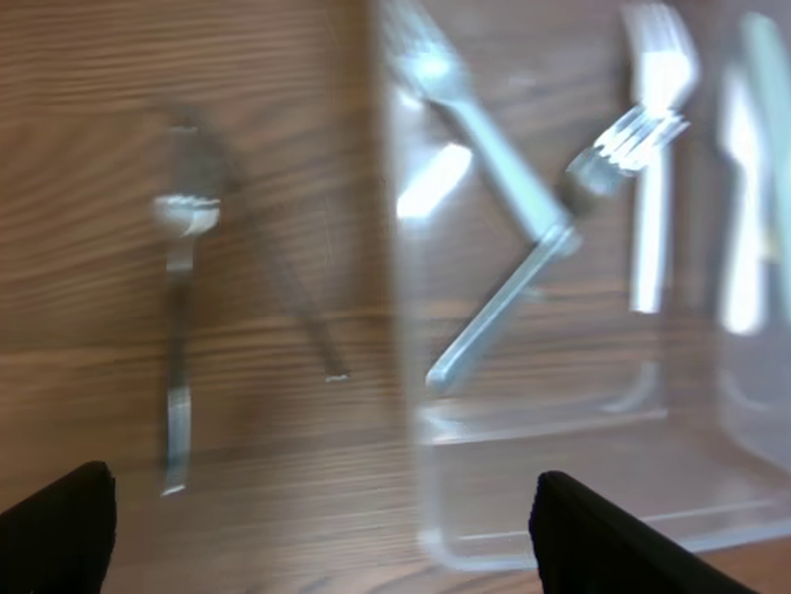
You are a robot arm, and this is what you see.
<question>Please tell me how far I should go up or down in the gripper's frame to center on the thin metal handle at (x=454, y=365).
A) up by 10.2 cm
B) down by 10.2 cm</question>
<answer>B) down by 10.2 cm</answer>
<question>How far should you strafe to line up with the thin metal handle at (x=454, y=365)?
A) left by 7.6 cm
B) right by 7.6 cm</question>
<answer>B) right by 7.6 cm</answer>
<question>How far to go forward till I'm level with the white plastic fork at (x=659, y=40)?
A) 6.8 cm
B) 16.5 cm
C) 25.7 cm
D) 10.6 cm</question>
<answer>C) 25.7 cm</answer>
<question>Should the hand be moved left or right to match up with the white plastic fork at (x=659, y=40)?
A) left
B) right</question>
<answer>B) right</answer>
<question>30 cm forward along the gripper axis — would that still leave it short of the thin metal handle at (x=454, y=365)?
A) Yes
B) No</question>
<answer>B) No</answer>
